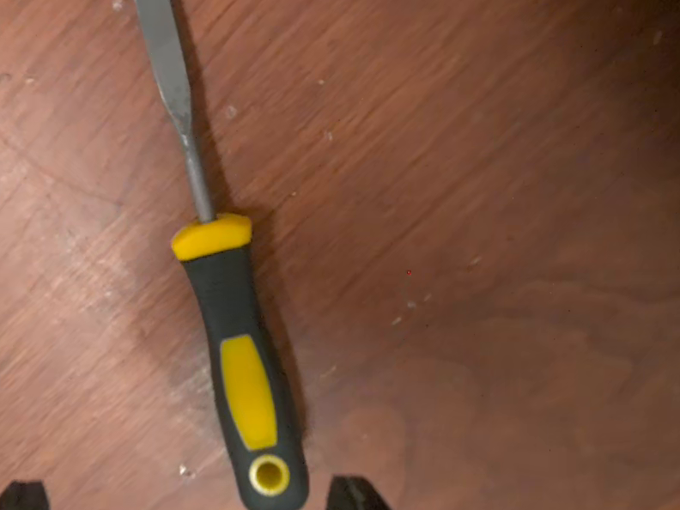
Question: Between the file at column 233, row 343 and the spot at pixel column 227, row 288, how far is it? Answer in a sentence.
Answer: The file at column 233, row 343 lies at a distance from the spot at pixel column 227, row 288 of about 1.1 centimetres.

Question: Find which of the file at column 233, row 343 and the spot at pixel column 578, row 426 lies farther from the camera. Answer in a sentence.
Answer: Of the file at column 233, row 343 and the spot at pixel column 578, row 426, the one farther from the camera is the spot at pixel column 578, row 426.

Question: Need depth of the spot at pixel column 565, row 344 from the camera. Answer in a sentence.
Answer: The photo places the spot at pixel column 565, row 344 at a depth of 14.3 centimetres.

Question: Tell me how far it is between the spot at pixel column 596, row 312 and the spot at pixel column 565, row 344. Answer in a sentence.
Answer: Taking depth into account, the spot at pixel column 596, row 312 and the spot at pixel column 565, row 344 are 0.9 centimetres apart.

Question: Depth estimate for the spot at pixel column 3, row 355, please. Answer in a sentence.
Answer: In camera coordinates, the spot at pixel column 3, row 355 has a depth of 12.5 centimetres.

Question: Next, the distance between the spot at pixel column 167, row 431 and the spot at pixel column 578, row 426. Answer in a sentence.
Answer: As the crow flies, the spot at pixel column 167, row 431 to the spot at pixel column 578, row 426 is 9.2 centimetres.

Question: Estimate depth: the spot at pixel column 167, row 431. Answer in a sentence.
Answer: In camera coordinates, the spot at pixel column 167, row 431 has a depth of 13.6 centimetres.

